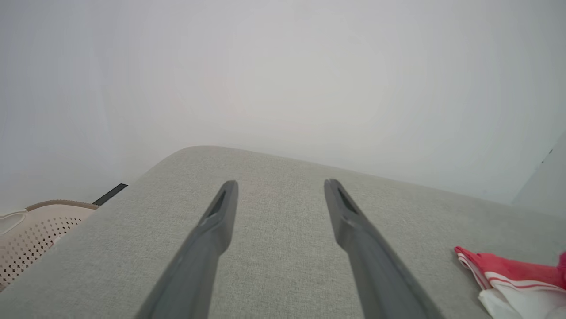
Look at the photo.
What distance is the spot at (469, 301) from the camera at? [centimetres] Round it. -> 24
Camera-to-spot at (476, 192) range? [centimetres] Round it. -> 68
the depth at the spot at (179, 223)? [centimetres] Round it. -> 29
